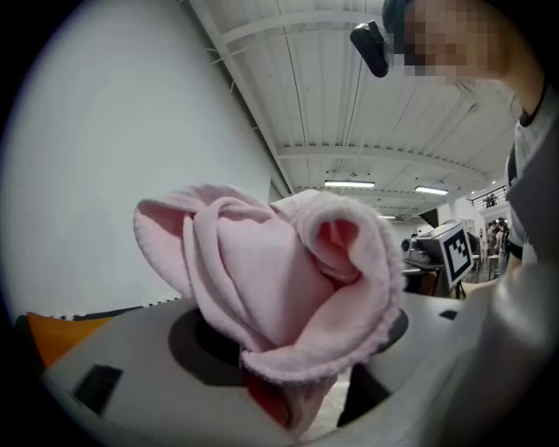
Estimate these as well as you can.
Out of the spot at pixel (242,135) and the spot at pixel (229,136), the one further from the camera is the spot at pixel (242,135).
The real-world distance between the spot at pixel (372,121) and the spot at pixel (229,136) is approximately 2.11 m.
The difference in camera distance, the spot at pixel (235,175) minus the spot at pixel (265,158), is -0.83 m.
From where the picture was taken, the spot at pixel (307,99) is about 1.41 m away.
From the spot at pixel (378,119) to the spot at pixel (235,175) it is 2.29 m.
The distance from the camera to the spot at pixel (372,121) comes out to 1.53 m.
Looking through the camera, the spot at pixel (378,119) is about 1.45 m away.
